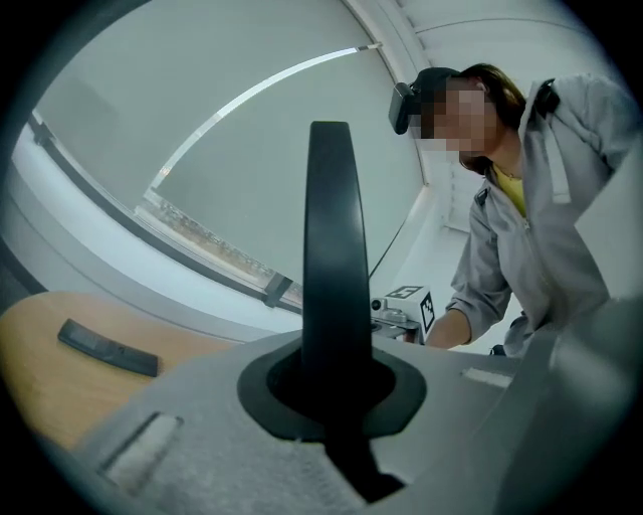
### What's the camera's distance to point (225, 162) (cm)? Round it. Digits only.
54

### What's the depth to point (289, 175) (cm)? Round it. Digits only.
75

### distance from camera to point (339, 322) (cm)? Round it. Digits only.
7

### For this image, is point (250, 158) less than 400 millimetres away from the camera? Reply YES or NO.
NO.

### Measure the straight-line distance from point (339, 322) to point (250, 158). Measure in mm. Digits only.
798

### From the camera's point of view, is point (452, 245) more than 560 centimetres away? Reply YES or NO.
NO.

